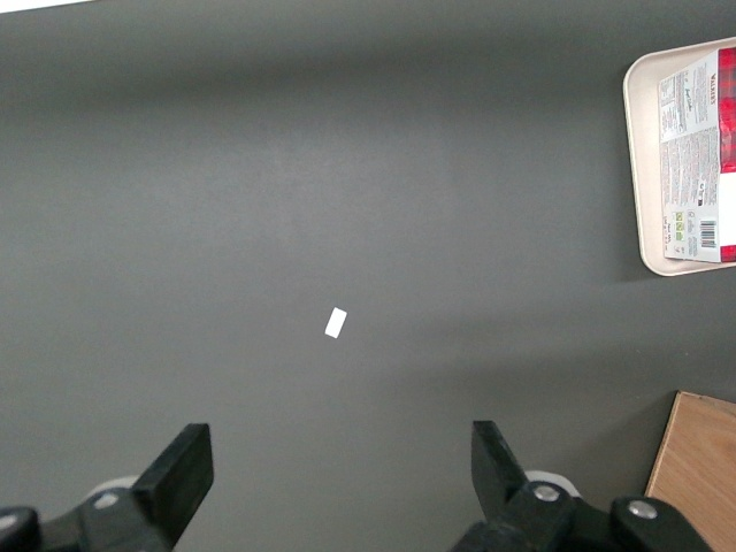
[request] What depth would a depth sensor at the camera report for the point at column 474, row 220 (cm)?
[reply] 54.8 centimetres
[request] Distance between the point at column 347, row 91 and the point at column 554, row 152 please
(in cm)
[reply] 26.0 centimetres
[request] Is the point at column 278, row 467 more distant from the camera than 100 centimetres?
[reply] nope
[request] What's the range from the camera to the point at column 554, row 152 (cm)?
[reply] 53.4 centimetres
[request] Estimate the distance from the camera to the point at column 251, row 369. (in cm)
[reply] 58.4 centimetres
